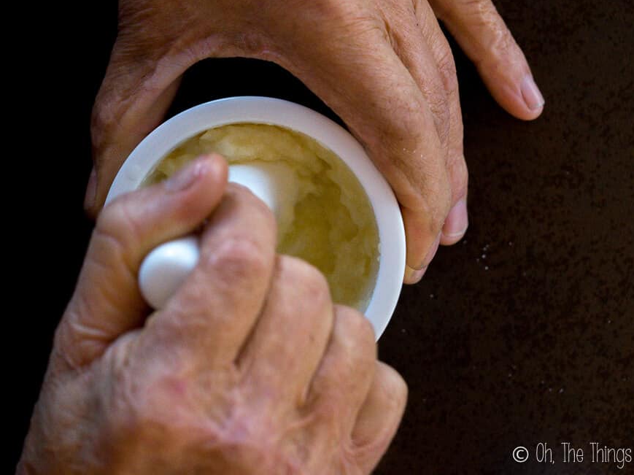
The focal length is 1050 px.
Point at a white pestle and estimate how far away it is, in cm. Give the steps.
Pixel: (187, 247)
Endpoints: (141, 293), (283, 165)
Size in pixels = √((283 − 141)² + (293 − 165)²) = 191 px
Physical size ≈ 5.7 cm
Depth = focal length × physical size ÷ size in pixels = 1050 × 5.7 ÷ 191 = 31.3 cm
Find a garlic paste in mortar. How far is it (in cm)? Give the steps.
Pixel: (303, 202)
Endpoints: (217, 127), (376, 267)
Size in pixels = √((376 − 217)² + (267 − 127)²) = 212 px
Physical size ≈ 7.9 cm
Depth = focal length × physical size ÷ size in pixels = 1050 × 7.9 ÷ 212 = 39.1 cm
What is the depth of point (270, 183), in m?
0.381
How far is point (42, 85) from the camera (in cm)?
47.4
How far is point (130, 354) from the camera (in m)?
0.308
